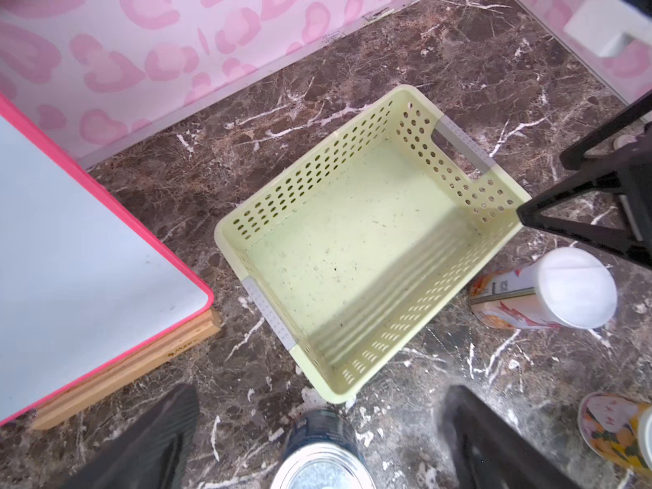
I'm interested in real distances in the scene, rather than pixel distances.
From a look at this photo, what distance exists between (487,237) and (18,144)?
42.3 centimetres

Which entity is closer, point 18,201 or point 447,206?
point 18,201

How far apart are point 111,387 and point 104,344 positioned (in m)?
0.052

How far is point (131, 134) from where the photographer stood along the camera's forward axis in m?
0.413

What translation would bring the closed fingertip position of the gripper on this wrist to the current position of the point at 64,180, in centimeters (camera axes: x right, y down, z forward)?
(-14.3, -8.4, 5.3)

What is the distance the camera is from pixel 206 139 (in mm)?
413

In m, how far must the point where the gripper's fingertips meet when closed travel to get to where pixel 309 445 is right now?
0.156

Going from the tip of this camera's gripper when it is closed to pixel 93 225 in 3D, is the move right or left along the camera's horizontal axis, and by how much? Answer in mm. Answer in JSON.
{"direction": "left", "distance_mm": 147}

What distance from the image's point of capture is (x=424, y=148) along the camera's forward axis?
0.376m

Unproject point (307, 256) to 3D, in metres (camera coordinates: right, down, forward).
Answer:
(-0.026, 0.016, 0.366)

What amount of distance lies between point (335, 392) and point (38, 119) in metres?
0.485

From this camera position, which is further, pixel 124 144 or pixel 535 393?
pixel 124 144

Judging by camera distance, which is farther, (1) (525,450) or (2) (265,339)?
(2) (265,339)

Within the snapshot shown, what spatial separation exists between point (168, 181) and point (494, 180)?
429mm

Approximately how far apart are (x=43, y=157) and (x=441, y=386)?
39.6cm

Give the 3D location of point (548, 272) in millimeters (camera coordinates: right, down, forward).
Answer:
(194, 23, 244)

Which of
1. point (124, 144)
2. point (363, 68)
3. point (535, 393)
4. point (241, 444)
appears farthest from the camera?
point (363, 68)

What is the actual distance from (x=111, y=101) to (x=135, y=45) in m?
0.084

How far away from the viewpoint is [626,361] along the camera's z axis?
34.4 centimetres

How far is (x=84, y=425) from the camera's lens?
0.309 meters

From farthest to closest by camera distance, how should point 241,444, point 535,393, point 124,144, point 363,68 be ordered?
point 363,68 > point 124,144 > point 535,393 > point 241,444

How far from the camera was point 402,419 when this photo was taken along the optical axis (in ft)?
1.047

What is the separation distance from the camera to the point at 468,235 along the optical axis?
379 millimetres

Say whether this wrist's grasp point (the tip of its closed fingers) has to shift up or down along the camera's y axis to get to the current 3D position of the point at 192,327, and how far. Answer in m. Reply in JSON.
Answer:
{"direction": "down", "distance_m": 0.032}

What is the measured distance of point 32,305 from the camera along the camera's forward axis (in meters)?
0.190

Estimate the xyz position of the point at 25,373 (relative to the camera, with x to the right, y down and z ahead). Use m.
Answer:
(-0.262, 0.106, 0.232)

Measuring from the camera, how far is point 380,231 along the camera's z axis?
377 mm
